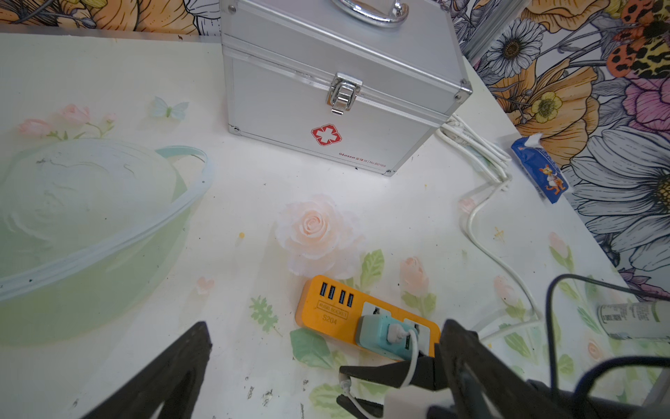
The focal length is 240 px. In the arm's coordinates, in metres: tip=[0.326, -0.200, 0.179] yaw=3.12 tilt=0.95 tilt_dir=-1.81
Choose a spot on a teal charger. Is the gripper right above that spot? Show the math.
Teal charger: pixel (384, 334)
Spot straight below the gripper: (279, 327)
Gap right in the picture ≈ 0.084 m
Gap up in the picture ≈ -0.004 m
Picture right, in the arm's axes = (cos(yaw), sin(yaw)) = (cos(3.12), sin(3.12)) = (-1.000, 0.022)
Picture up, in the arm's axes = (-sin(yaw), cos(yaw)) = (-0.022, -1.000)
Move = gap right × picture right + gap up × picture up = 0.084 × (-1.000, 0.022) + (-0.004) × (-0.022, -1.000) = (-0.084, 0.006) m
Target = tip + move = (0.326, -0.200) + (-0.084, 0.006) = (0.242, -0.194) m
Length of the move = √((-0.084)² + 0.006²) = 0.084 m
Lined up (within 0.02 m)? 0.084 ≥ 0.02, so no
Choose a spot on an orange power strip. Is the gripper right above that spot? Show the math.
Orange power strip: pixel (328, 308)
Spot straight below the gripper: (279, 327)
Gap right in the picture ≈ 0.046 m
Gap up in the picture ≈ 0.017 m
Picture right, in the arm's axes = (cos(yaw), sin(yaw)) = (cos(3.12), sin(3.12)) = (-1.000, 0.022)
Picture up, in the arm's axes = (-sin(yaw), cos(yaw)) = (-0.022, -1.000)
Move = gap right × picture right + gap up × picture up = 0.046 × (-1.000, 0.022) + 0.017 × (-0.022, -1.000) = (-0.046, -0.016) m
Target = tip + move = (0.326, -0.200) + (-0.046, -0.016) = (0.280, -0.216) m
Length of the move = √((-0.046)² + (-0.016)²) = 0.049 m
Lined up (within 0.02 m)? 0.049 ≥ 0.02, so no
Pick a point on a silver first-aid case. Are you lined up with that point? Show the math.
Silver first-aid case: pixel (337, 91)
Spot straight below the gripper: (279, 327)
Gap right in the picture ≈ 0.029 m
Gap up in the picture ≈ 0.210 m
Picture right, in the arm's axes = (cos(yaw), sin(yaw)) = (cos(3.12), sin(3.12)) = (-1.000, 0.022)
Picture up, in the arm's axes = (-sin(yaw), cos(yaw)) = (-0.022, -1.000)
Move = gap right × picture right + gap up × picture up = 0.029 × (-1.000, 0.022) + 0.210 × (-0.022, -1.000) = (-0.034, -0.209) m
Target = tip + move = (0.326, -0.200) + (-0.034, -0.209) = (0.292, -0.409) m
Length of the move = √((-0.034)² + (-0.209)²) = 0.212 m
Lined up (within 0.02 m)? 0.212 ≥ 0.02, so no
